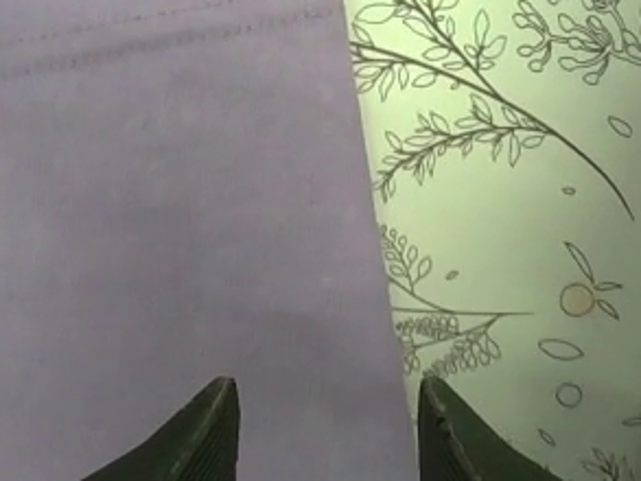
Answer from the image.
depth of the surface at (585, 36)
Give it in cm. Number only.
20
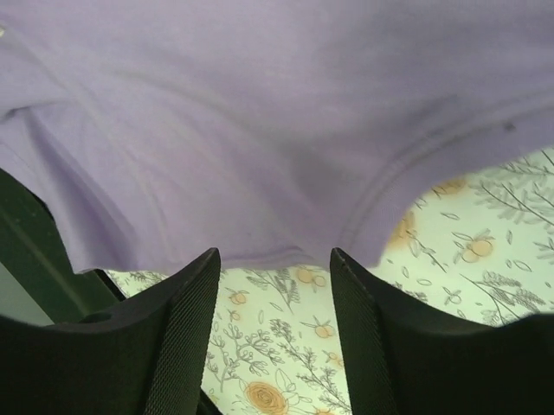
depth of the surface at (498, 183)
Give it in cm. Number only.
17
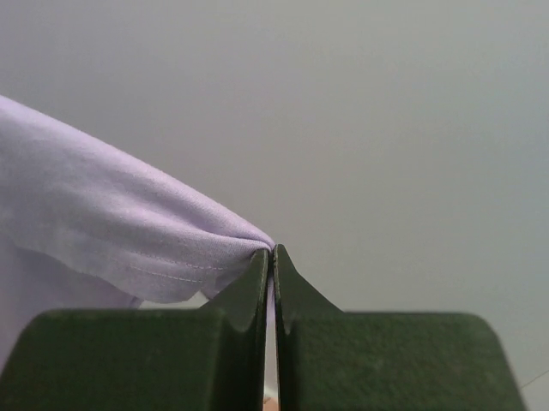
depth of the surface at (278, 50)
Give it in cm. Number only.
41
